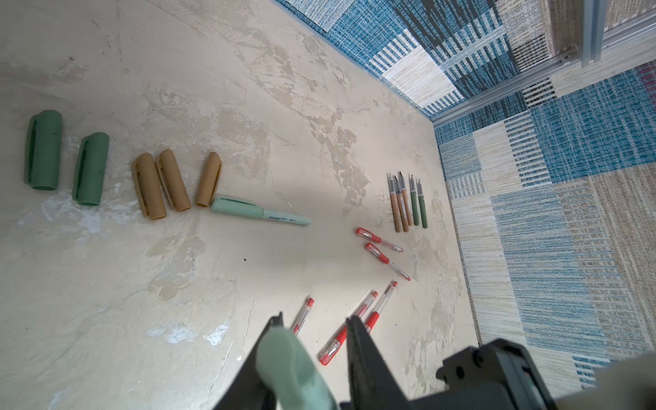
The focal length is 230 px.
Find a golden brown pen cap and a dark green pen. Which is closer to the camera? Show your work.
Golden brown pen cap: at (144, 169), depth ≈ 21.0 cm
Dark green pen: at (420, 191), depth ≈ 61.8 cm
Depths: 21.0 < 61.8
Answer: golden brown pen cap
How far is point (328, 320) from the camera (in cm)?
32.3
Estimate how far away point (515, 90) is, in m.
0.70
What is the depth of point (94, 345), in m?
0.17
